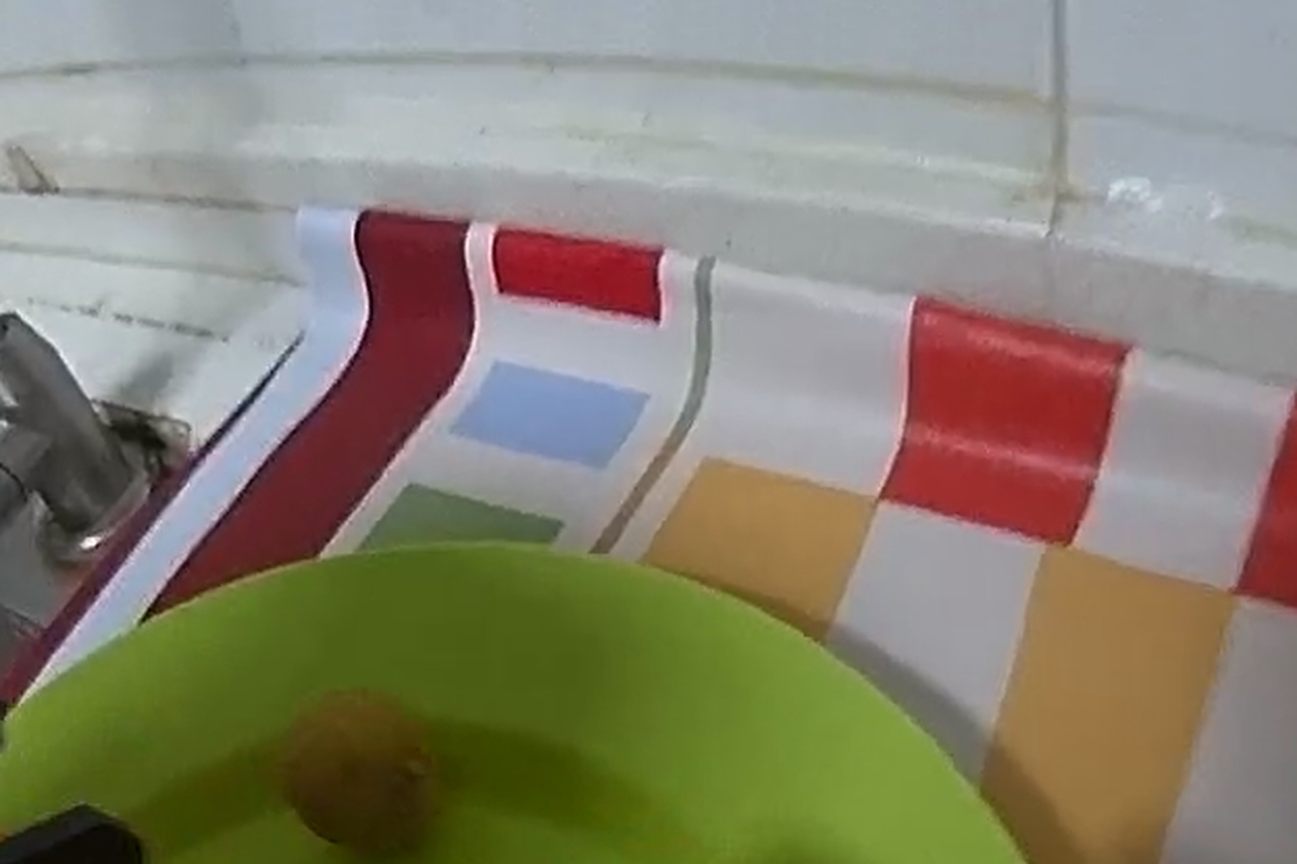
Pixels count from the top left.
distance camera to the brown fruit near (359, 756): 19.9 centimetres.
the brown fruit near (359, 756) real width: 2.6 centimetres.
